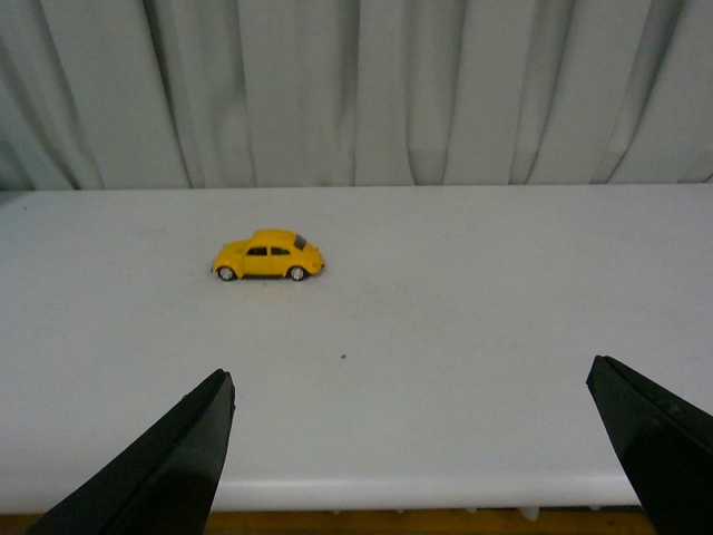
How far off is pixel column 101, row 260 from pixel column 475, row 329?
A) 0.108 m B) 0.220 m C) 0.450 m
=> C
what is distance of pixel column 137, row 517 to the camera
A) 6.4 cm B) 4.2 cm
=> A
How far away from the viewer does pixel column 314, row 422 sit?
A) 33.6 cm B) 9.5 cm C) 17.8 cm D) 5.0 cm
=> A
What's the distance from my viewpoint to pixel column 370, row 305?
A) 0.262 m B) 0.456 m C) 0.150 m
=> B
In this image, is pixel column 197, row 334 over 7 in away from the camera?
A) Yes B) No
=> A
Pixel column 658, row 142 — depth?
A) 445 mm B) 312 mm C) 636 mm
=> C
